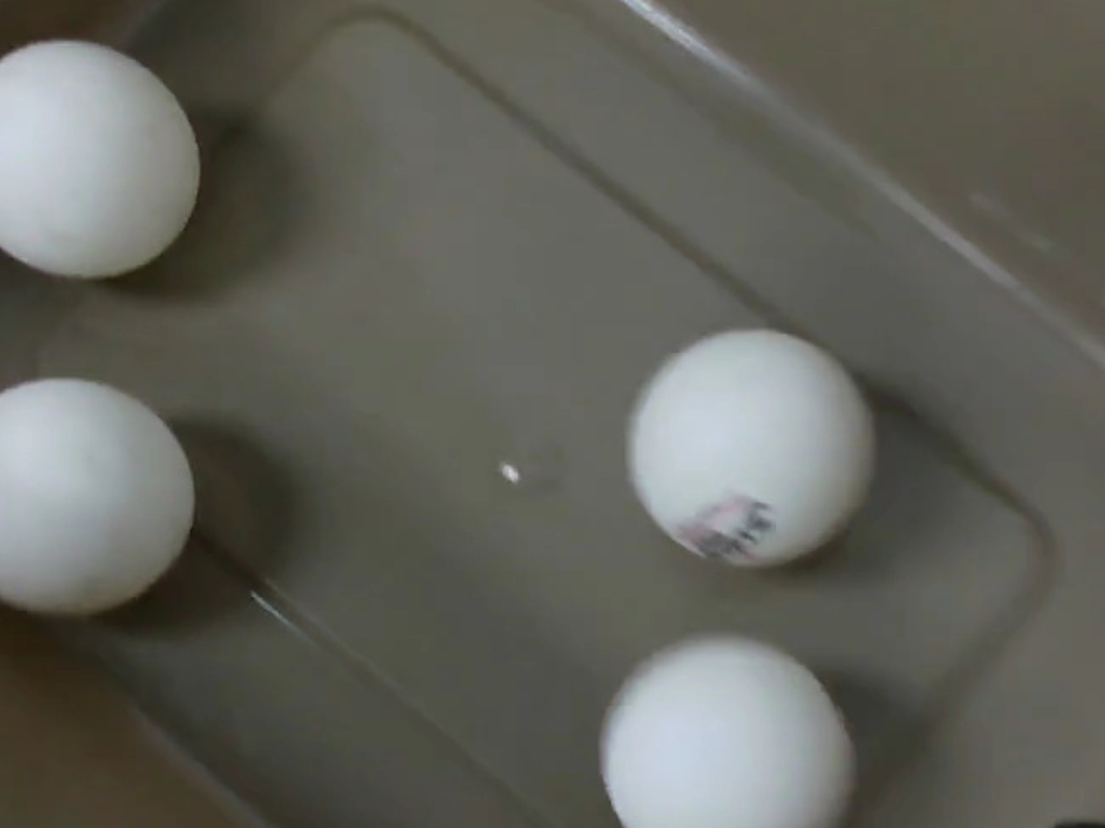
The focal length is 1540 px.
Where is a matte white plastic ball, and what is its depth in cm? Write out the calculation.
Location: (67, 496)
Edge pixels: (65, 379), (65, 615)
Apparent size = 615 - 379 = 236 px
Physical size ≈ 3.9 cm
Depth = focal length · physical size / apparent size = 1540 · 3.9 / 236 = 25.4 cm
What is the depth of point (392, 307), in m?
0.291
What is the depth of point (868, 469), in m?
0.264
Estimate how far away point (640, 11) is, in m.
0.299
